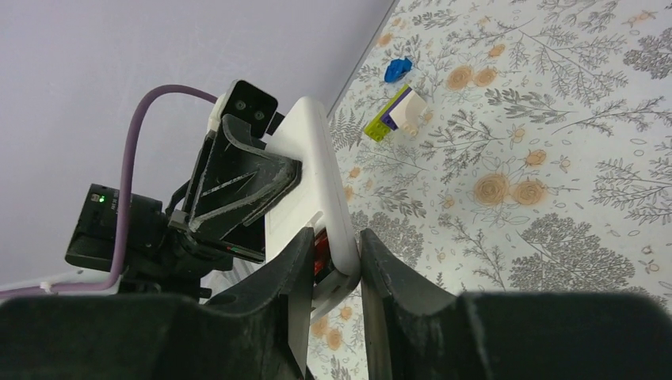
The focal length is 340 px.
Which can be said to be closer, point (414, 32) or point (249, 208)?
point (249, 208)

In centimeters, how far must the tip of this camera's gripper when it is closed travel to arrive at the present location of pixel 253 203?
5.9

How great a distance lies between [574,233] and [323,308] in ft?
0.921

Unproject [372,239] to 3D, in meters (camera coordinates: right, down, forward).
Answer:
(0.012, 0.017, 0.125)

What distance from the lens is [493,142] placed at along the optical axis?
1.317 ft

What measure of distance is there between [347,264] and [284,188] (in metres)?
0.064

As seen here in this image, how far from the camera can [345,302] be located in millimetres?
479

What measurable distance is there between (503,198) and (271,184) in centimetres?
28.8

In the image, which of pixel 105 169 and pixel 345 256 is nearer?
pixel 345 256

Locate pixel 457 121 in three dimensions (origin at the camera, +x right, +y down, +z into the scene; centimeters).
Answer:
(15.6, -9.5, 45.0)

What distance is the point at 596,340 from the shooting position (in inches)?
1.20

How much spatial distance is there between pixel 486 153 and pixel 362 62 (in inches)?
15.13

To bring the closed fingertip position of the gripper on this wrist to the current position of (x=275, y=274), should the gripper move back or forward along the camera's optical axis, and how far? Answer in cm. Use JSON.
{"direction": "back", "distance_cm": 5.7}

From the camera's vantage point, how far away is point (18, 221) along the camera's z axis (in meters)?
0.572

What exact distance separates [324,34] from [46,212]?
61.0 cm

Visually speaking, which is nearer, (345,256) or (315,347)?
(345,256)

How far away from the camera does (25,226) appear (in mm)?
580

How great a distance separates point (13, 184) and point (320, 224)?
0.661m

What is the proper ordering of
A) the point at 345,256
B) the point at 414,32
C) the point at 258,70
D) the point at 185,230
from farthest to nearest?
the point at 258,70 → the point at 414,32 → the point at 185,230 → the point at 345,256

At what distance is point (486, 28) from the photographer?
472 millimetres

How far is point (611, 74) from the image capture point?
33.5 cm

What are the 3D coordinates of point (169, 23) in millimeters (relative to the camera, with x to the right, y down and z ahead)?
(-284, -286, 569)

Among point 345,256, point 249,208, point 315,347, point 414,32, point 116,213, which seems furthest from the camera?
point 414,32

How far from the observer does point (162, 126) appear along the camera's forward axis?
24.60 inches

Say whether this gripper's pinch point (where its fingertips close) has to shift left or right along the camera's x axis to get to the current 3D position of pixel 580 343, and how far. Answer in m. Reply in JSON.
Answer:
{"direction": "right", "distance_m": 0.022}

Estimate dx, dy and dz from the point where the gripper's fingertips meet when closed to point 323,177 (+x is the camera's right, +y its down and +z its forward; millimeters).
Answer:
(-6, -26, 11)

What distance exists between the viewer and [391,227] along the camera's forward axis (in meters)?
0.467
